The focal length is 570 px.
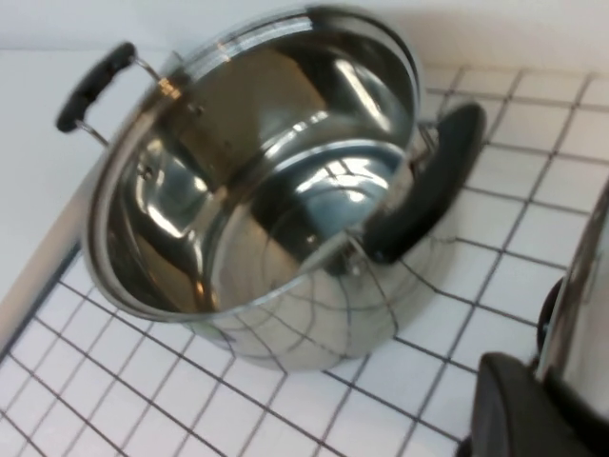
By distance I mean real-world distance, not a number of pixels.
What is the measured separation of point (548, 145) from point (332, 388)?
22.6 cm

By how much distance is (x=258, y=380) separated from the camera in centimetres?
40.8

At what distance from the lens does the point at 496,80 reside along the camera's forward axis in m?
0.46

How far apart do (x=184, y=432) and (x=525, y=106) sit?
0.35 metres

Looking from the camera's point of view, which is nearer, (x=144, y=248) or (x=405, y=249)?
(x=405, y=249)

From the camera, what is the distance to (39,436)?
0.48 m

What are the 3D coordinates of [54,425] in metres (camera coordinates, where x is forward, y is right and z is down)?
(0.476, -0.202, 0.150)

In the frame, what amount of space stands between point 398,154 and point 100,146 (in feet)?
1.33

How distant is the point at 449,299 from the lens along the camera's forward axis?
0.38 metres

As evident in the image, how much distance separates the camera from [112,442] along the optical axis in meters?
0.44

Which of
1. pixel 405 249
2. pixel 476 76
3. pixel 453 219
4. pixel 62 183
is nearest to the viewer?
pixel 405 249

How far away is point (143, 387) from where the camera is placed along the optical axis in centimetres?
45.5

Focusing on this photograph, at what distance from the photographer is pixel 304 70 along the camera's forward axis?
42.5cm

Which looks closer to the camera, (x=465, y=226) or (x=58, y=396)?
(x=465, y=226)

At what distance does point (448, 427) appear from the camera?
332mm

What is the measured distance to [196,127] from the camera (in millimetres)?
445

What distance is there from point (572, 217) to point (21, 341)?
1.614ft

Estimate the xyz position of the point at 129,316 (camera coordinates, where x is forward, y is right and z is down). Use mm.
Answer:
(506, -150, 64)

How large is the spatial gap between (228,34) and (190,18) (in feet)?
0.76

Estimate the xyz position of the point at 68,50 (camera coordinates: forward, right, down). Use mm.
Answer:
(871, -350, -292)

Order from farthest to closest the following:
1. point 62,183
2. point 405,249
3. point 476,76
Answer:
1. point 62,183
2. point 476,76
3. point 405,249

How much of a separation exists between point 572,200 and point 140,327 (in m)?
0.35

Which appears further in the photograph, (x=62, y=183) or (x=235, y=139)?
(x=62, y=183)
